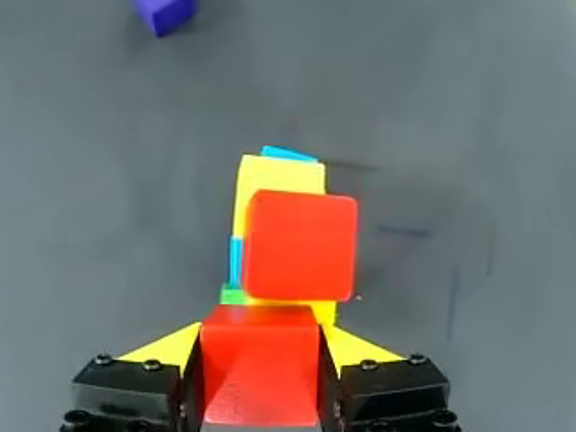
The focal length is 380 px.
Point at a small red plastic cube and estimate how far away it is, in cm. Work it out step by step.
Pixel: (301, 234)
Edge pixels: (243, 243), (354, 251)
Apparent span = √((354 − 243)² + (251 − 243)²) = 111 px
True span ≈ 3.1 cm
Depth = focal length × true span ÷ apparent span = 380 × 3.1 ÷ 111 = 10.6 cm
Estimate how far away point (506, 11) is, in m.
0.284
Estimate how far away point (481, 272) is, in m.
0.235
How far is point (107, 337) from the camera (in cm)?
19.6
